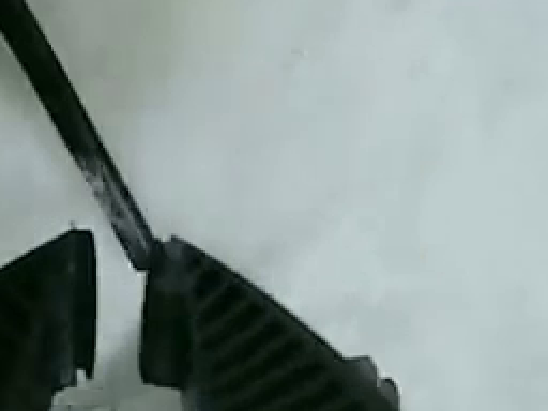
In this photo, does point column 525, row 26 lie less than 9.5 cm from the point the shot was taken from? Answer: No
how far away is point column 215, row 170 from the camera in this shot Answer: 14.8 cm
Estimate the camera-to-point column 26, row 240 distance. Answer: 14.8 cm
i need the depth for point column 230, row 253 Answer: 15.4 cm
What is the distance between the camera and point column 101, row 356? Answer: 15.9 cm
